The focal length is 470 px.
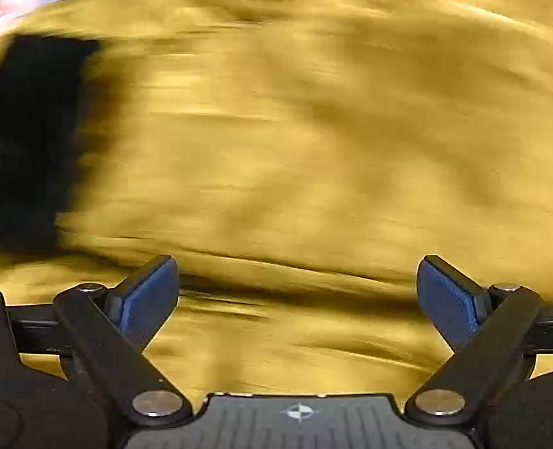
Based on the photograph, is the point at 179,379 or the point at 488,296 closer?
the point at 488,296

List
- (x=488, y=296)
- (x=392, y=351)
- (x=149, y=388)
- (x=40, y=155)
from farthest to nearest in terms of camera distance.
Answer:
(x=40, y=155) → (x=392, y=351) → (x=488, y=296) → (x=149, y=388)

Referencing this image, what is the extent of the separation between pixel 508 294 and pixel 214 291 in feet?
0.51

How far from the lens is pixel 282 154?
0.23m

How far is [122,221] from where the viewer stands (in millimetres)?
239

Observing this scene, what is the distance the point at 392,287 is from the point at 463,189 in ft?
0.18

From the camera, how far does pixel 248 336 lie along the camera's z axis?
210 millimetres

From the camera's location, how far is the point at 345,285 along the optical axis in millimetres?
205

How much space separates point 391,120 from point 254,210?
0.08 metres

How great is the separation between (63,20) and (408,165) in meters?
0.30

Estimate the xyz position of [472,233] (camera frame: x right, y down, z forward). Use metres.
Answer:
(0.084, 0.006, 0.196)

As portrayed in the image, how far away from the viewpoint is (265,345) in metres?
0.21

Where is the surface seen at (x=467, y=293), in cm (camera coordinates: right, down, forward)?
(4.2, 1.6, 10.1)

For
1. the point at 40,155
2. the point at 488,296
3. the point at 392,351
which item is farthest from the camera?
the point at 40,155

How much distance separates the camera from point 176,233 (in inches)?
9.18

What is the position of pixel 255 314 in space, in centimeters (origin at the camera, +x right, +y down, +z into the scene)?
(-0.9, 4.0, 21.3)

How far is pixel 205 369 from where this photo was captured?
0.678 ft

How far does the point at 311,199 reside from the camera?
8.87 inches

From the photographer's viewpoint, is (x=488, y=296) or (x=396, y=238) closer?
(x=488, y=296)

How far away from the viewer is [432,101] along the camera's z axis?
0.22 meters

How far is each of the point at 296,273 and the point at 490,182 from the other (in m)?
0.10

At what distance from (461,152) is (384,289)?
0.07 m
